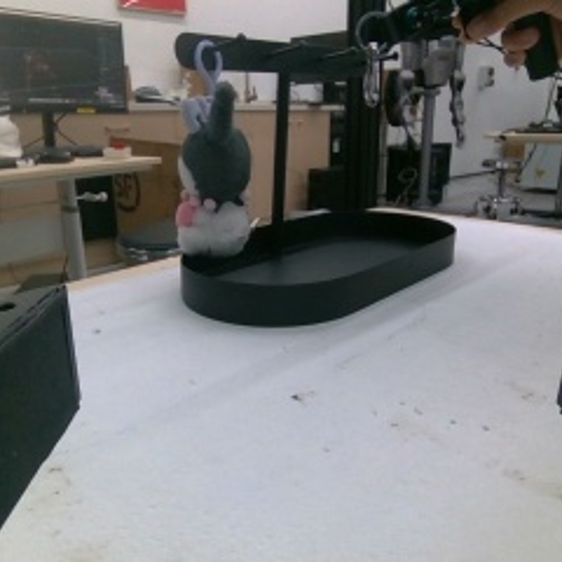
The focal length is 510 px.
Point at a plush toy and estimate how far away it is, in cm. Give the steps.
Pixel: (214, 162)
Endpoints: (213, 99), (213, 254)
Span in pixels = 254 - 99 = 155 px
Physical span ~ 11.6 cm
Distance from the camera = focal length * physical span / span in pixels = 510 * 11.6 / 155 = 38.2 cm
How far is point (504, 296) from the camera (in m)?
0.390
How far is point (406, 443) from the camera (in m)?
0.215
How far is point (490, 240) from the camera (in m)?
0.561
